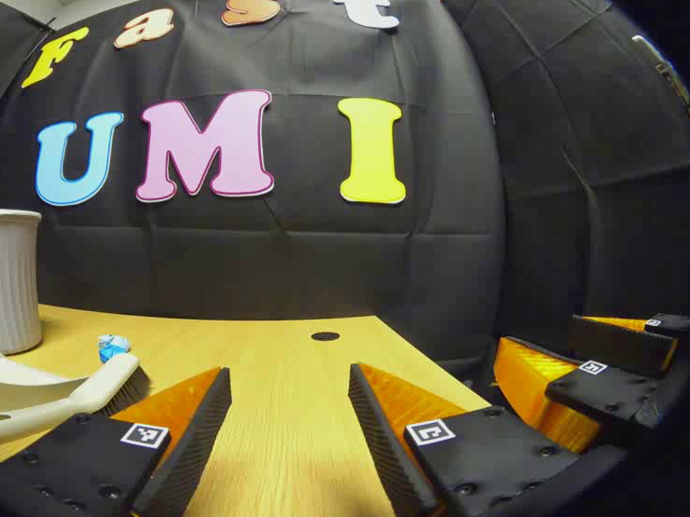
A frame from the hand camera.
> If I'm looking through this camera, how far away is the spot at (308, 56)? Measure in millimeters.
Approx. 652 millimeters.
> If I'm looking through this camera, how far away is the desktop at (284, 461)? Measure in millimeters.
Approx. 196 millimeters.
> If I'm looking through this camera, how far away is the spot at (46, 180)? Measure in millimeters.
Approx. 502 millimeters.
